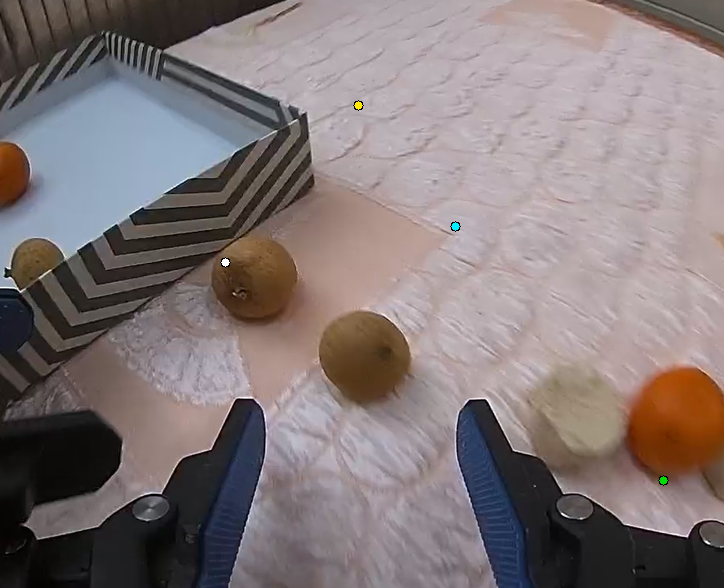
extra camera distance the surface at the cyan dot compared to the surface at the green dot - 7.0 centimeters
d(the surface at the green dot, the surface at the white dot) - 15.3 centimeters
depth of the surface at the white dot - 15.2 centimeters
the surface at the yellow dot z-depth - 25.6 centimeters
